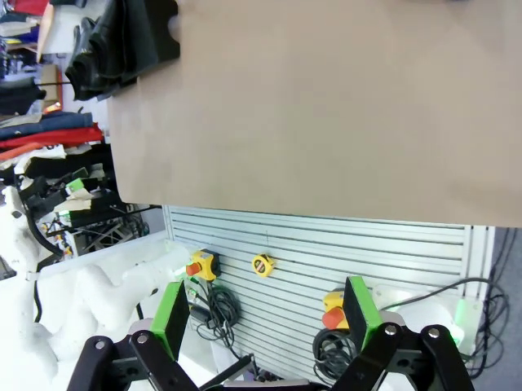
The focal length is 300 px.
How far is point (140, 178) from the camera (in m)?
0.88
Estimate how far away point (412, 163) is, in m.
0.37
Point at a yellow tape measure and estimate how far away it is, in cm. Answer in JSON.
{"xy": [262, 262], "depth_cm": 77.5}
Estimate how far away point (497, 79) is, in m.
0.26
